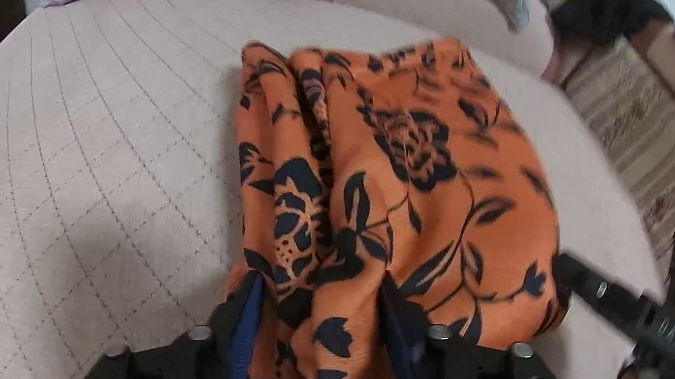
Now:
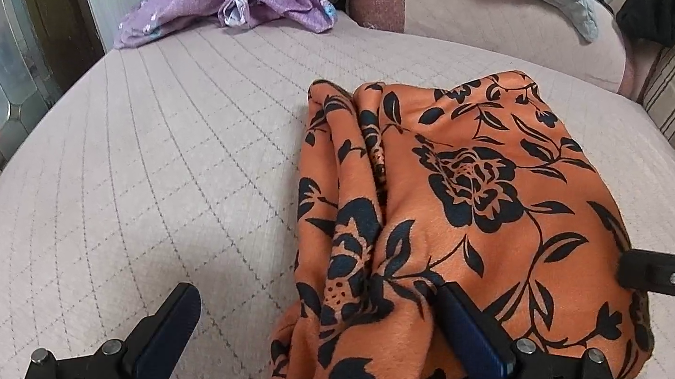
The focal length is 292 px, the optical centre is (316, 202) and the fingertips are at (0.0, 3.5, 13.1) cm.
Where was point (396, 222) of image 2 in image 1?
[348, 174]
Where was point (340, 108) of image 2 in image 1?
[274, 71]
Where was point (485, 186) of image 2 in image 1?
[419, 149]
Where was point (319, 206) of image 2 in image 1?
[259, 168]
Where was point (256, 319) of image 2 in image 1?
[202, 275]
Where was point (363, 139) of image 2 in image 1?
[298, 101]
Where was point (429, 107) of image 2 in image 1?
[365, 70]
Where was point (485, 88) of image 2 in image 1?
[420, 55]
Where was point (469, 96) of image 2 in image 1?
[404, 62]
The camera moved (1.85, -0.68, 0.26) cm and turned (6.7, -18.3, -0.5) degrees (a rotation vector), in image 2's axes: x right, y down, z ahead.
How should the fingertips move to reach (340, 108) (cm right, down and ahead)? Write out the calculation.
Match in image 1: (274, 71)
Lens distortion: too large to triangulate
Depth ≈ 16.2 cm
Right of the camera ≈ 1.4 cm
Down from the camera ≈ -5.4 cm
From the fingertips = (right, down, depth) − fingertips = (1.4, -5.4, 16.2) − (0.0, 3.5, 13.1) = (1.4, -8.9, 3.1) cm
Would closing now pinch that exact spot? no
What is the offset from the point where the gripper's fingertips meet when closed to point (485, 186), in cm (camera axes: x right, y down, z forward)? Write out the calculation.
Match in image 1: (419, 149)
Lens distortion: too large to triangulate
Depth ≈ 13.8 cm
Right of the camera ≈ 9.1 cm
Down from the camera ≈ -0.9 cm
From the fingertips = (right, down, depth) − fingertips = (9.1, -0.9, 13.8) − (0.0, 3.5, 13.1) = (9.1, -4.4, 0.7) cm
Would closing now pinch that exact spot? no
